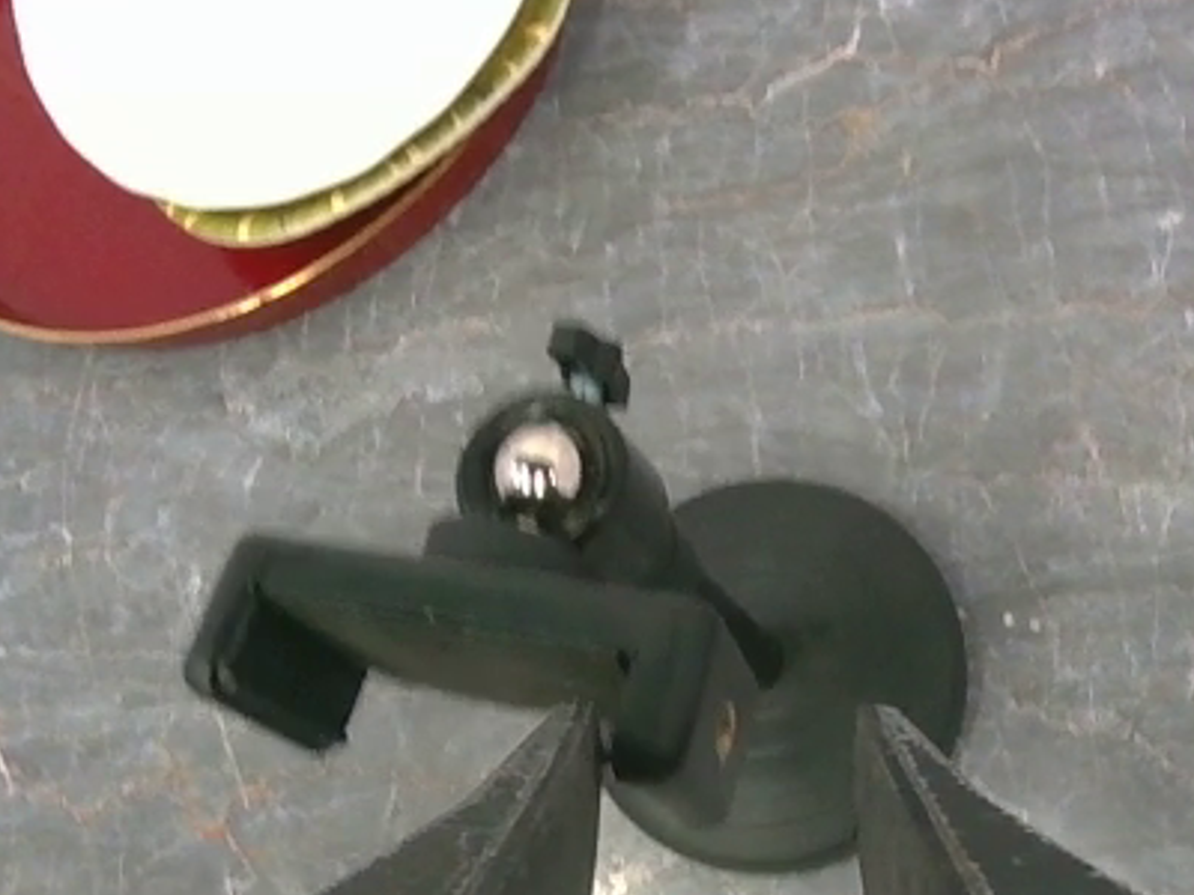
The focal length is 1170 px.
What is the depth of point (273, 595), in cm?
15.9
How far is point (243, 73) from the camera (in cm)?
39.6
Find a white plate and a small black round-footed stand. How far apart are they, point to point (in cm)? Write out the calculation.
White plate: at (243, 19), depth: about 40.4 cm
Small black round-footed stand: at (813, 562), depth: about 32.8 cm
Offset across the image: about 27.2 cm
Depth offset = 40.4 - 32.8 = 7.6 cm
Straight-line distance = sqrt(offset across the image^2 + depth offset^2) = sqrt(27.2^2 + 7.6^2) = 28.2 cm
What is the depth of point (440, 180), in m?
0.386
